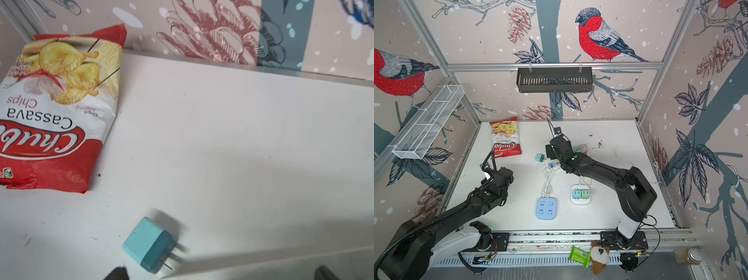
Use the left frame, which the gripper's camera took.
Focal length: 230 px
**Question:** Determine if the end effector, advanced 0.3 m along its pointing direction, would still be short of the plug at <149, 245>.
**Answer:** No.

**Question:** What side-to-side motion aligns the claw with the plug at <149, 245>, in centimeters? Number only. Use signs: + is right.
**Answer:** -7.6

